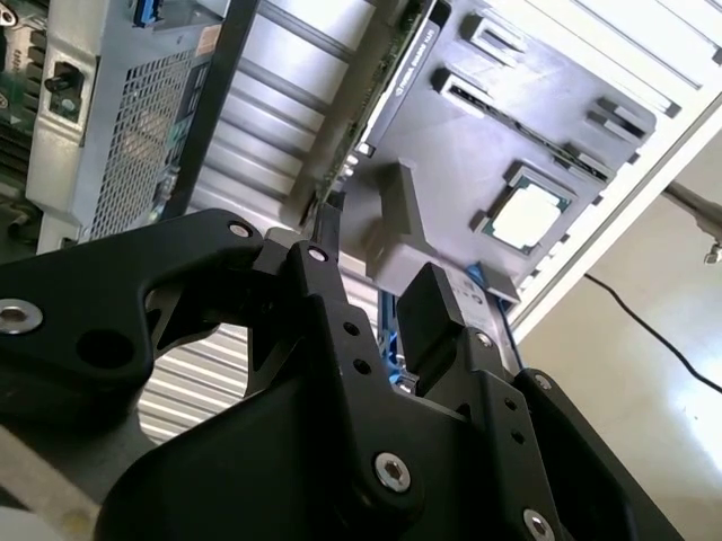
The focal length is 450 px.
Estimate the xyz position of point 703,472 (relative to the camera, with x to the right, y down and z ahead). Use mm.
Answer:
(1549, 917, 1994)

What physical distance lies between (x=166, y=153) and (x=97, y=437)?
0.858ft

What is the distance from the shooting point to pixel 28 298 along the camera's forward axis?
63 millimetres

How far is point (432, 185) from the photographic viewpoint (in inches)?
13.72

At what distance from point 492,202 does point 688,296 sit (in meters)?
1.508

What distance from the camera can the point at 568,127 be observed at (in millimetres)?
325

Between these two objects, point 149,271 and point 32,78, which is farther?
point 32,78

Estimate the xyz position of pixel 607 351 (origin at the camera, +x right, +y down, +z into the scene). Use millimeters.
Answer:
(889, 293, 1590)

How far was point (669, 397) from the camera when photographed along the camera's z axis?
1.728m

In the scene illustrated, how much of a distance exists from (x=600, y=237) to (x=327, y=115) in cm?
25.1

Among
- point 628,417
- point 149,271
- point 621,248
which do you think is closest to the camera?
point 149,271

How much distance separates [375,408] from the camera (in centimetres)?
7.0

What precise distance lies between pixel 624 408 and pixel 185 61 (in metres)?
2.012

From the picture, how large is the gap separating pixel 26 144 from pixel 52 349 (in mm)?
341

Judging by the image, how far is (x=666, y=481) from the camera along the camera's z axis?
79.67 inches

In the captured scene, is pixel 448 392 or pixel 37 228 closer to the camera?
pixel 448 392

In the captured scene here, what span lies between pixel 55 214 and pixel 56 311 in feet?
0.519

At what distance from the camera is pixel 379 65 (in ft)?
0.897

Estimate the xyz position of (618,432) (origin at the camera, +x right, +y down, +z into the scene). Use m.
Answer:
(1.072, 0.674, 1.829)

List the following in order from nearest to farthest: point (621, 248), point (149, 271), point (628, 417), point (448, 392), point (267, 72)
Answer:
1. point (149, 271)
2. point (448, 392)
3. point (267, 72)
4. point (621, 248)
5. point (628, 417)

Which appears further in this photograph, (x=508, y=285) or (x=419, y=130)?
(x=508, y=285)

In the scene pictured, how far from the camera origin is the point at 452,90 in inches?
11.42

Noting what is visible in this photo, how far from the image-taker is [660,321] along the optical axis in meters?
1.531
